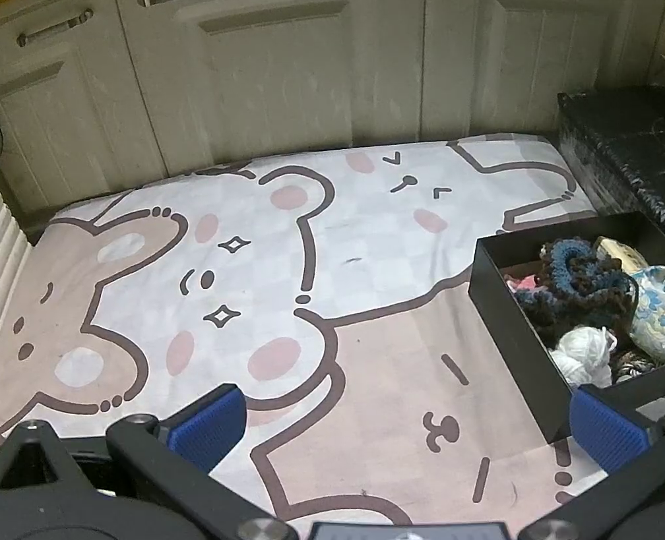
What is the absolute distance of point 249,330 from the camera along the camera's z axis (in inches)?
17.72

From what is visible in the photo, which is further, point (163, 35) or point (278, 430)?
point (163, 35)

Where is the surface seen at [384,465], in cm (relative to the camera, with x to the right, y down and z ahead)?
(3.5, 14.3, 34.8)

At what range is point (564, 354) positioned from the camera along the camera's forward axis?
1.086 ft

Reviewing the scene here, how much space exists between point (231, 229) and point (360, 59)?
24.2cm

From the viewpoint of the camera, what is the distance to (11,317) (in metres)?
0.505

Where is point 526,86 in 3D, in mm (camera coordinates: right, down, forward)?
(243, -239, 579)

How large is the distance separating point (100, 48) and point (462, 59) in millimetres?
424

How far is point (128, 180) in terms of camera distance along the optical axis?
0.624m

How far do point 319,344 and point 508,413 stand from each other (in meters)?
0.169

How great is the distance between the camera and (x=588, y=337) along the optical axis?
0.323 metres

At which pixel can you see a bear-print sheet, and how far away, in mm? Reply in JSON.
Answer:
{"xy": [225, 268], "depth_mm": 507}

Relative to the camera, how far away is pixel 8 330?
491 mm

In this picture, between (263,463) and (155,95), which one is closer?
(263,463)

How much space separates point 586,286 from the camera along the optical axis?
1.095 ft

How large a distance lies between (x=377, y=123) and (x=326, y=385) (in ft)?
1.153

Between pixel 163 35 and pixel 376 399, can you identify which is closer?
pixel 376 399

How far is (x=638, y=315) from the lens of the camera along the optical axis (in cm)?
34.6
